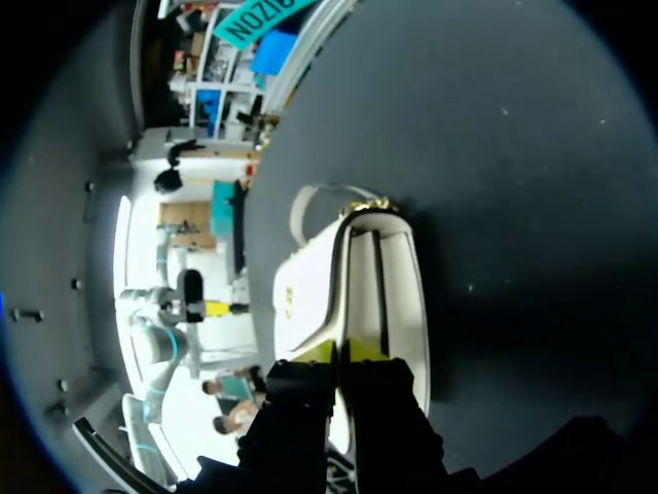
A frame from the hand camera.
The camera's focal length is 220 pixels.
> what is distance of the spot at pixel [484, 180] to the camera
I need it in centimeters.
Around 10.0 cm.
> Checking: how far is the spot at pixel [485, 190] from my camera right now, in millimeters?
Around 101 mm.
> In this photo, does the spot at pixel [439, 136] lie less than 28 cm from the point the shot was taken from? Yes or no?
Yes.
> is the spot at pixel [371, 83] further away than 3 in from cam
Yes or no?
Yes.
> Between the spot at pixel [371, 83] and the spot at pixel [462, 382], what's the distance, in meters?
Around 0.273 m.
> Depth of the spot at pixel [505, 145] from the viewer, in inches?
Around 3.3 in.
